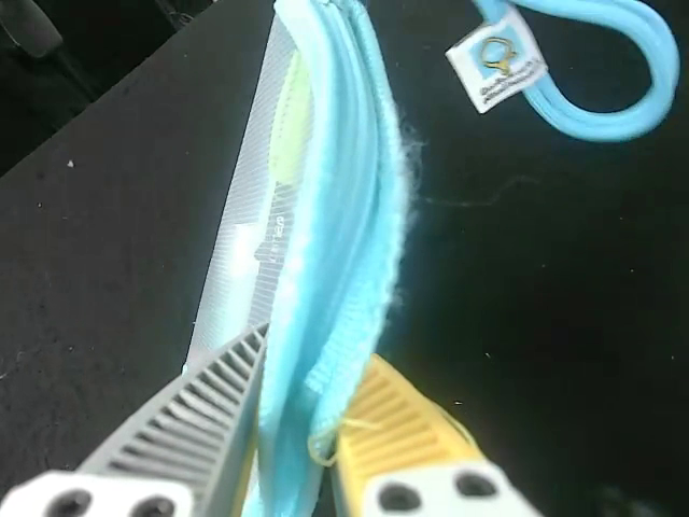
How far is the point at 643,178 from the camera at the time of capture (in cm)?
26.4

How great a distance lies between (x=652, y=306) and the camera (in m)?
0.235

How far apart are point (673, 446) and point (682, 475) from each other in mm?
12

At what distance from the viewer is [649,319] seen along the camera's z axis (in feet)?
0.765

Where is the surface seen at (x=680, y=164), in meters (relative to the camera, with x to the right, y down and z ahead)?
(0.178, -0.051, 0.258)

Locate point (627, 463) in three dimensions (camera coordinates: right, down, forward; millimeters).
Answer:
(120, 87, 207)

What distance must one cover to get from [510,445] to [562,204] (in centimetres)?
13.6

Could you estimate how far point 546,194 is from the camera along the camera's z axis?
0.925 ft

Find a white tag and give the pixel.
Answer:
(493,66)

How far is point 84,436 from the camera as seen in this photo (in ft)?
1.048

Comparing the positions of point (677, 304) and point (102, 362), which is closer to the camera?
point (677, 304)

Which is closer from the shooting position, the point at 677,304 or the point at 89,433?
the point at 677,304

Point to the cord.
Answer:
[593,122]

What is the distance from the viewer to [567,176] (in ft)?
0.924

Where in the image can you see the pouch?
(323, 193)

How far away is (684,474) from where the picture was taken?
0.199 m

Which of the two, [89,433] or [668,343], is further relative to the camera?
[89,433]

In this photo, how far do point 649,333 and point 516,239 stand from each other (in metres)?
0.080

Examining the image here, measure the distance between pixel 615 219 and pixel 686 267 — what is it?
1.63 inches

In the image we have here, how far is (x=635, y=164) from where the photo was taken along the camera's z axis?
26.8 cm
